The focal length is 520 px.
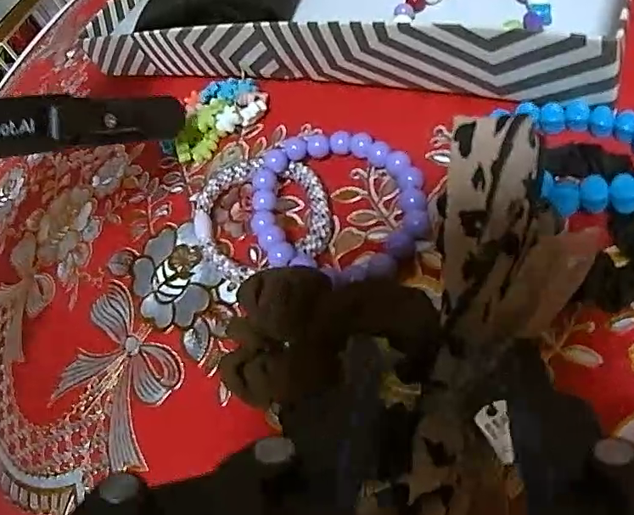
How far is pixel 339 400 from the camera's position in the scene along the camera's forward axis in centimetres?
9.6

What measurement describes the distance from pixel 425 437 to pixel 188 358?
103 mm

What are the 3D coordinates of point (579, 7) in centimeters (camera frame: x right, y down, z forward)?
(11.0, -11.0, 18.6)

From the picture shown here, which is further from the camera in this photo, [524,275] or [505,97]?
[505,97]

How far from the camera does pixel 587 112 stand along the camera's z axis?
15.5 centimetres

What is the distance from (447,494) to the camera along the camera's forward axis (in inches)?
4.37

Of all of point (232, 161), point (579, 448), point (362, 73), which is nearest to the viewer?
point (579, 448)

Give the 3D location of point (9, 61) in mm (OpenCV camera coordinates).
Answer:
(-1803, -1019, 2419)

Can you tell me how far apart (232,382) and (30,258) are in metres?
0.187

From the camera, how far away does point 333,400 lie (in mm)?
97

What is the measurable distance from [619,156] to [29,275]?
29.0 cm

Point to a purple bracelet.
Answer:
(333, 146)

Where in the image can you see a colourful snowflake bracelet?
(214,123)

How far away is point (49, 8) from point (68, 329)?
300.3cm

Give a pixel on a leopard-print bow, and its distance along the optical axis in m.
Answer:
(485, 191), 0.116 m

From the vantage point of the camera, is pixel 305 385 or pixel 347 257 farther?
pixel 347 257

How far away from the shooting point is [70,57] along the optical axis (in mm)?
407

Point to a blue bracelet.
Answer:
(596,123)

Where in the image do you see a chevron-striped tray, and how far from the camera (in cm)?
(375, 55), 19.1 cm

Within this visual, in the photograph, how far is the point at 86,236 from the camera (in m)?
0.253

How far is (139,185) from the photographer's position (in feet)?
0.828

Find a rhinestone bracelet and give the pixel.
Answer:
(222, 182)

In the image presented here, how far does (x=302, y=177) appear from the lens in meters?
0.194
